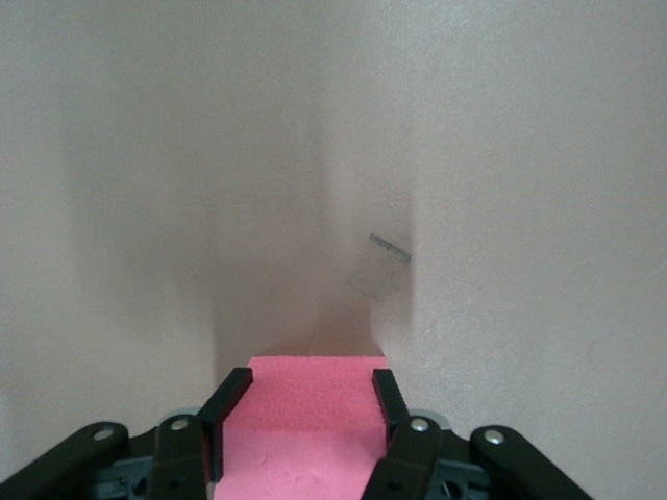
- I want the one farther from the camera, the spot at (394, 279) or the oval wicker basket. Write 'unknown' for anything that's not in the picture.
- unknown
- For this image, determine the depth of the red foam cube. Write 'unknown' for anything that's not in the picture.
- 12.4 cm.
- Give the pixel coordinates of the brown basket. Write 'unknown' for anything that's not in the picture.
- unknown
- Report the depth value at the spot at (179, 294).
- 17.7 cm.
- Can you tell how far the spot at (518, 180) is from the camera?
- 16.5 cm.
